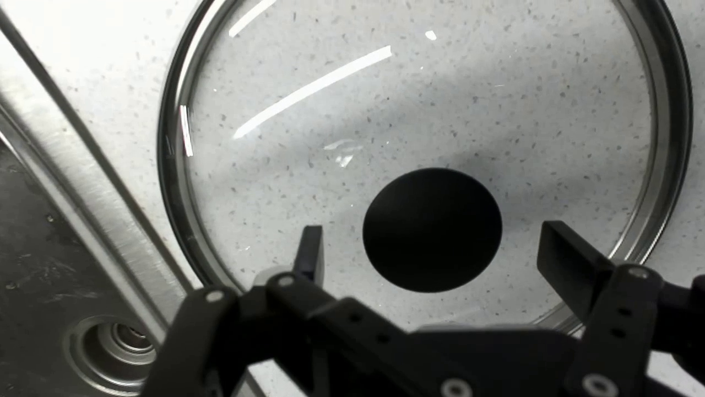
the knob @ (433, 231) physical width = 0.058m
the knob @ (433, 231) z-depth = 0.167m
